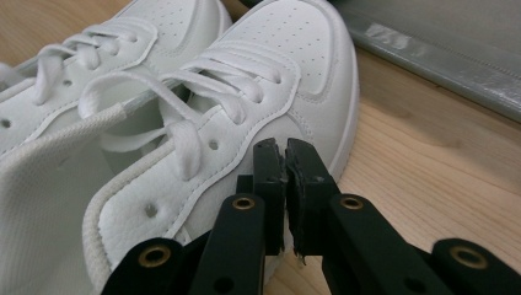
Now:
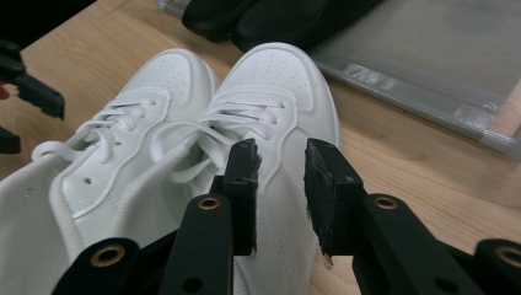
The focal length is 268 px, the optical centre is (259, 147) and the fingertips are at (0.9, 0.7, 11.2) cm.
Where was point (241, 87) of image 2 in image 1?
[239, 43]
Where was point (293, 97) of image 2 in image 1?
[297, 71]
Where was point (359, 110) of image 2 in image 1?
[381, 82]
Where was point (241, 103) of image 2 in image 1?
[227, 64]
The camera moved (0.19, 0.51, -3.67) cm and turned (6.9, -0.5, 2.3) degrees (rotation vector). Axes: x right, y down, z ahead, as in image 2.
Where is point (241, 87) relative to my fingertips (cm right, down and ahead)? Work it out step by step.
Match in image 1: (239, 43)
Lens distortion: small
With the camera's turn undone = (239, 43) rotated by (-6.9, 0.5, -2.3) degrees = (239, 79)
Parallax in y = 79 - 87 = -8 px, too small to triangulate
Estimated depth ≈ 18.6 cm
Right of the camera = (x - centre x) × depth / focal length = (241 - 259) × 18.6 / 268 = -1.2 cm
Down from the camera = (y - centre y) × depth / focal length = (87 - 147) × 18.6 / 268 = -4.2 cm
Offset = (right, down, depth) - fingertips = (-1.2, -4.2, 18.6) - (0.9, 0.7, 11.2) = (-2.1, -4.9, 7.4) cm
Between the fingers? no
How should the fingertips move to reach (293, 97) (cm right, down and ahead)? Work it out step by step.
Match in image 1: (297, 71)
Lens distortion: small
With the camera's turn undone = (297, 71) rotated by (-6.9, 0.5, -2.3) degrees = (296, 103)
Parallax in y = 103 - 97 = 6 px, too small to triangulate
Estimated depth ≈ 17.3 cm
Right of the camera = (x - centre x) × depth / focal length = (293 - 259) × 17.3 / 268 = 2.2 cm
Down from the camera = (y - centre y) × depth / focal length = (97 - 147) × 17.3 / 268 = -3.2 cm
Offset = (right, down, depth) - fingertips = (2.2, -3.2, 17.3) - (0.9, 0.7, 11.2) = (1.3, -3.9, 6.1) cm
Between the fingers? no
